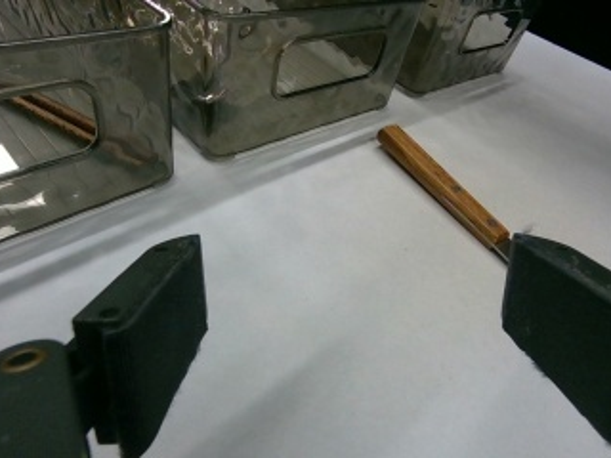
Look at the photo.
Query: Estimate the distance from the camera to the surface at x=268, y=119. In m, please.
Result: 0.225 m
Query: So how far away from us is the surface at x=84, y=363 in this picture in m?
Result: 0.065 m
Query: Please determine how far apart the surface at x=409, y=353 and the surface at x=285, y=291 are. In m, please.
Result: 0.057 m
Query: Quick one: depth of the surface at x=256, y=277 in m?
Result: 0.177 m
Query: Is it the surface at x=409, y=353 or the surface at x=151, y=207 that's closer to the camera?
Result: the surface at x=409, y=353
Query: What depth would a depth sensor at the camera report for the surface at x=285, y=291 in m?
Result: 0.175 m
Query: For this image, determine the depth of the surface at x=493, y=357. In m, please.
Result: 0.169 m
